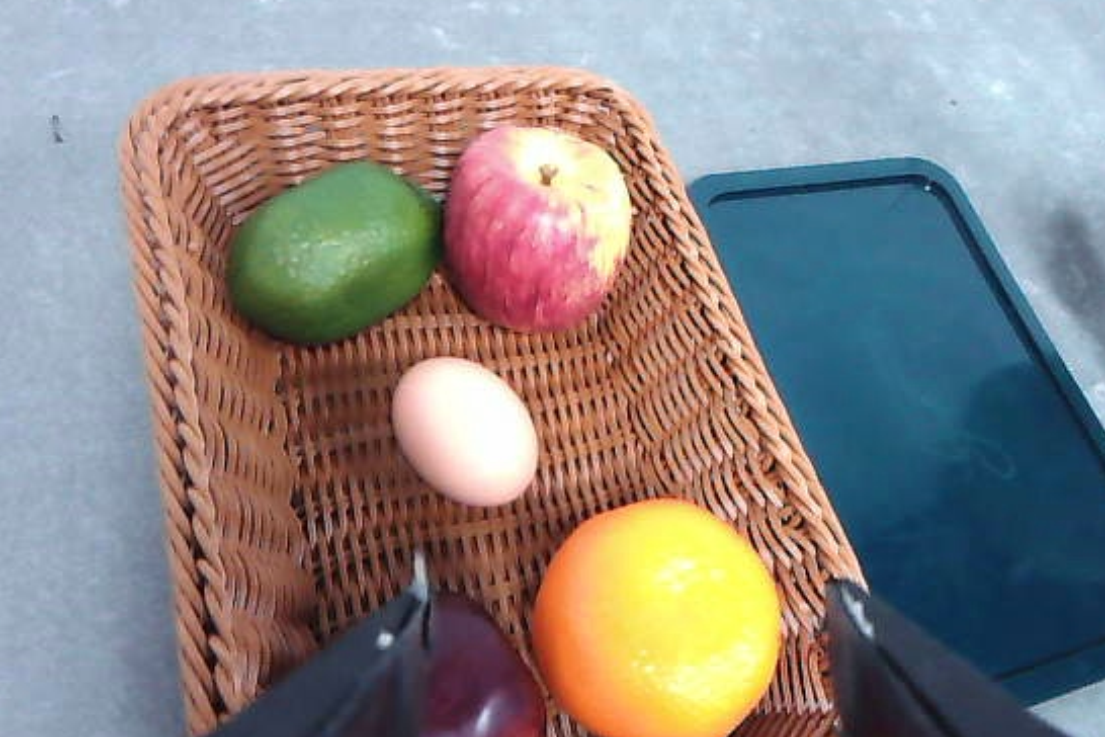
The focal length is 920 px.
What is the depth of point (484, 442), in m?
0.304
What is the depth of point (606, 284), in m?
0.352
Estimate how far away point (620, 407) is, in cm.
37.3
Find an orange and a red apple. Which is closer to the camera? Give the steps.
Orange: at (656, 618), depth ≈ 26.8 cm
Red apple: at (539, 203), depth ≈ 32.5 cm
Compare the depths: 26.8 < 32.5
Answer: orange
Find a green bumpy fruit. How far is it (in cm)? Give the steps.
Pixel: (332, 254)
Endpoints: (234, 305), (435, 204)
Span in the image = √((435 - 234)² + (305 - 204)²) = 225 px
Actual span ≈ 8.0 cm
Depth = focal length · actual span / span in the image = 920 · 8.0 / 225 = 32.7 cm
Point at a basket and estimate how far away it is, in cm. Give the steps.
Pixel: (296, 511)
Endpoints: (165, 508), (794, 432)
Span in the image = √((794 - 165)² + (508 - 432)²) = 634 px
Actual span ≈ 19.8 cm
Depth = focal length · actual span / span in the image = 920 · 19.8 / 634 = 28.7 cm
